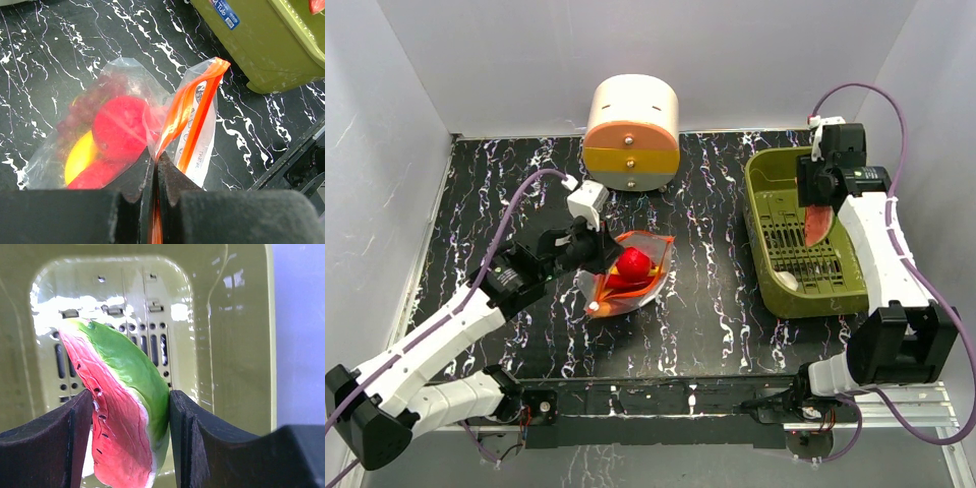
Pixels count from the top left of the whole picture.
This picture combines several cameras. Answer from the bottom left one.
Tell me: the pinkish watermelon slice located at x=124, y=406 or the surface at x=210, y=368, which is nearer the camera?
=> the pinkish watermelon slice located at x=124, y=406
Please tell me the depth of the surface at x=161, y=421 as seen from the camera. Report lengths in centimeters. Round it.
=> ~13 centimeters
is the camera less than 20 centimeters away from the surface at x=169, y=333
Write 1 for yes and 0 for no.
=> 0
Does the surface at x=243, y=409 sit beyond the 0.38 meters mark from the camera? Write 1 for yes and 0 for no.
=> 0
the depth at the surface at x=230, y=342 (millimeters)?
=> ~288 millimeters
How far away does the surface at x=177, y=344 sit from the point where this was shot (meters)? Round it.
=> ~0.36 meters
